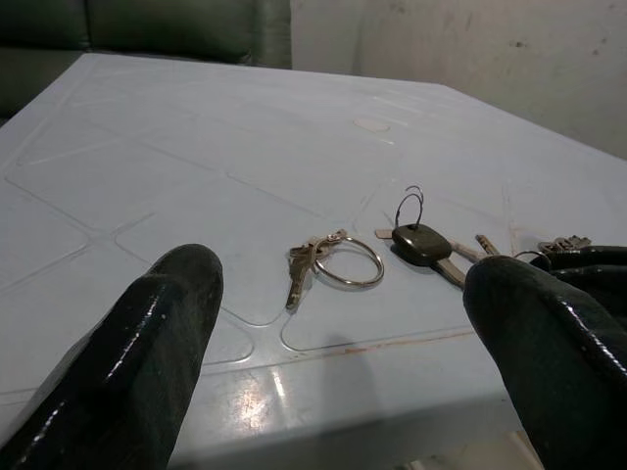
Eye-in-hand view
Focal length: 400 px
How far back from the lens is point x=554, y=305 in cm? Answer in a sentence.
In this image, the depth of point x=554, y=305 is roughly 7.2 centimeters.

Which is farther from the spot the photo was taken from, point x=544, y=89 or point x=387, y=379? Answer in a sentence.
In terms of distance to the camera, between point x=544, y=89 and point x=387, y=379 the larger belongs to point x=544, y=89.

how far away is point x=106, y=211 from the camera in this shot
(Unit: cm) Tell me briefly.
The camera is separated from point x=106, y=211 by 23.3 centimeters.

Now determine: point x=341, y=280 or point x=312, y=119, which is farther from the camera? Answer in a sentence.
Depth comparison of point x=341, y=280 and point x=312, y=119: the farther is point x=312, y=119.

What's the depth to point x=390, y=319 in cm? Tell me briefly.
Point x=390, y=319 sits 18.5 centimeters from the camera.

